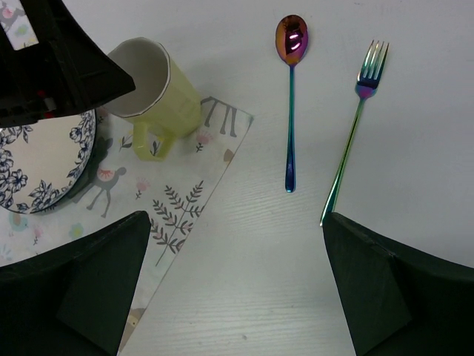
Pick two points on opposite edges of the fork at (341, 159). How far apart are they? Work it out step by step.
True span ≈ 21.5 cm
Endpoints: (320, 224), (380, 44)
Apparent span = sqrt((380 - 320)^2 + (224 - 44)^2) = 190 px
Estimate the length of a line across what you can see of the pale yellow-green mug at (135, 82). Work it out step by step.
True span ≈ 11.2 cm
Endpoints: (112, 51), (177, 138)
Apparent span = sqrt((177 - 112)^2 + (138 - 51)^2) = 109 px
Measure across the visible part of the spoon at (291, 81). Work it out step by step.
True span ≈ 20.3 cm
Endpoints: (291, 15), (291, 191)
Apparent span = 191 - 15 = 176 px
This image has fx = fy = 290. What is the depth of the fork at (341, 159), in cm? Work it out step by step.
Depth = focal length * true span / apparent span = 290 * 21.5 / 190 = 32.8 cm
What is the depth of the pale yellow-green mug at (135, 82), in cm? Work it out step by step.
Depth = focal length * true span / apparent span = 290 * 11.2 / 109 = 29.8 cm
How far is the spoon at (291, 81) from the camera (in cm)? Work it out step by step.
Depth = focal length * true span / apparent span = 290 * 20.3 / 176 = 33.4 cm
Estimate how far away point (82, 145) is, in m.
0.410
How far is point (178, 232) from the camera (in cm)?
35.6
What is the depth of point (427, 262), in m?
0.080
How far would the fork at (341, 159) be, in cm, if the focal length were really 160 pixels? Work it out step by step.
Depth = focal length * true span / apparent span = 160 * 21.5 / 190 = 18.1 cm
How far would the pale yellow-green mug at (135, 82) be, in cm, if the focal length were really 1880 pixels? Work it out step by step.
Depth = focal length * true span / apparent span = 1880 * 11.2 / 109 = 193.2 cm
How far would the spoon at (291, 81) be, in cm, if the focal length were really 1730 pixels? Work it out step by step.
Depth = focal length * true span / apparent span = 1730 * 20.3 / 176 = 199.5 cm
